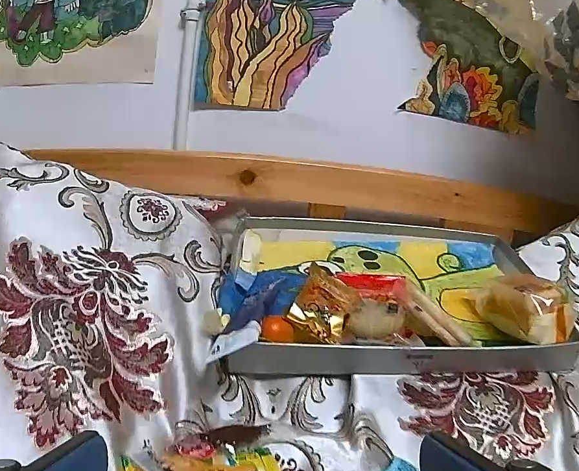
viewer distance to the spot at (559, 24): 47.8 cm
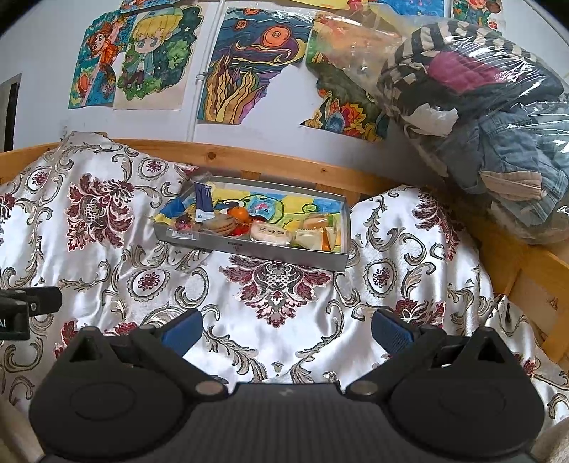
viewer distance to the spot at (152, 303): 32.1 cm
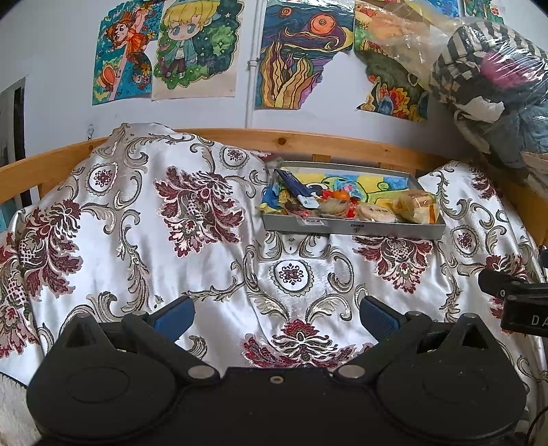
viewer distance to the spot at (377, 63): 57.0 cm
